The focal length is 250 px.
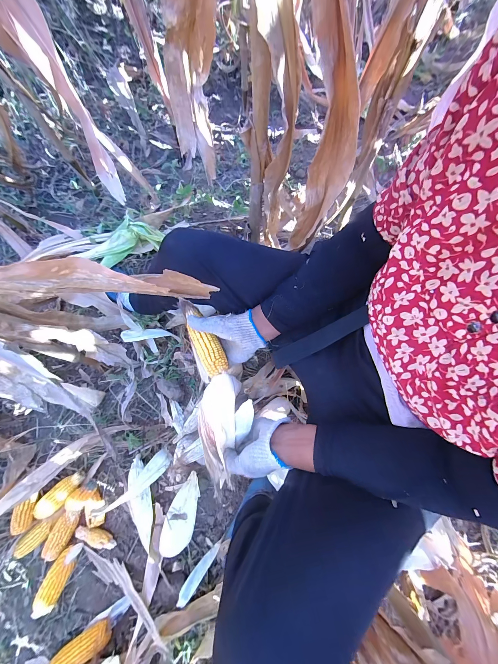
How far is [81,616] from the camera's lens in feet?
2.118

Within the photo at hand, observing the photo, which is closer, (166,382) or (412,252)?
(412,252)

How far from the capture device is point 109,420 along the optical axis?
0.695 metres

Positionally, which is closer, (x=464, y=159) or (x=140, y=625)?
(x=464, y=159)

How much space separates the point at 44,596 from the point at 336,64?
1.168 meters

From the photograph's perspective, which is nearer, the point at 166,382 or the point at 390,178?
the point at 166,382

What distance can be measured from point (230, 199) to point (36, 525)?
1093mm

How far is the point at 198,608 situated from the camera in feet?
1.965

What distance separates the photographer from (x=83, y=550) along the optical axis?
64.6 cm

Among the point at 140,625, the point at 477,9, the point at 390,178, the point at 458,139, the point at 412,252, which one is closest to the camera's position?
the point at 458,139

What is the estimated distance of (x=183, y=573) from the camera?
632 mm

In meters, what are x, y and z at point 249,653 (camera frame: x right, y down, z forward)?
(0.000, 0.300, 0.234)

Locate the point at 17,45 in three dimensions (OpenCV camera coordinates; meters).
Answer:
(-0.507, -0.627, 0.549)

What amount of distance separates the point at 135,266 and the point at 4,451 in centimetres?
60.4

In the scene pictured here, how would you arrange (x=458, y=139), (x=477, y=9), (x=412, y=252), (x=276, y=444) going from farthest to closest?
(x=477, y=9)
(x=276, y=444)
(x=412, y=252)
(x=458, y=139)

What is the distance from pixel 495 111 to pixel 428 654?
545 mm

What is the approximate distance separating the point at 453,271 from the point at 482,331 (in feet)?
0.181

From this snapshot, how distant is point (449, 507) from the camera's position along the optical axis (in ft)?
0.853

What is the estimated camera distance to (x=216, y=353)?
1.555 ft

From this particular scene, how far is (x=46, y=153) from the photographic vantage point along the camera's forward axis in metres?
0.868

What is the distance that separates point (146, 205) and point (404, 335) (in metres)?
0.914

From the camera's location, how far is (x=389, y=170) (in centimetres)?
85.7

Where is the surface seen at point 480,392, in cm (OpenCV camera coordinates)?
(19.1, 5.0, 20.7)
